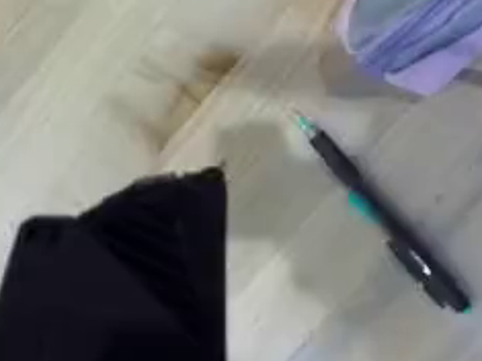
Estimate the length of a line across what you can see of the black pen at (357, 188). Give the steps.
Actual size ≈ 14.0 cm
Endpoints: (298, 120), (463, 311)
Apparent size = √((463 − 298)² + (311 − 120)²) = 252 px
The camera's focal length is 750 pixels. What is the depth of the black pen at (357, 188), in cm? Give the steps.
Depth = focal length × actual size ÷ apparent size = 750 × 14.0 ÷ 252 = 41.7 cm
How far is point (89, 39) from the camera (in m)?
0.452
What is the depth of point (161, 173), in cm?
44.1
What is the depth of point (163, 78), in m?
0.446
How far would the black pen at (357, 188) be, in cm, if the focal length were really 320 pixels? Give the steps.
Depth = focal length × actual size ÷ apparent size = 320 × 14.0 ÷ 252 = 17.8 cm
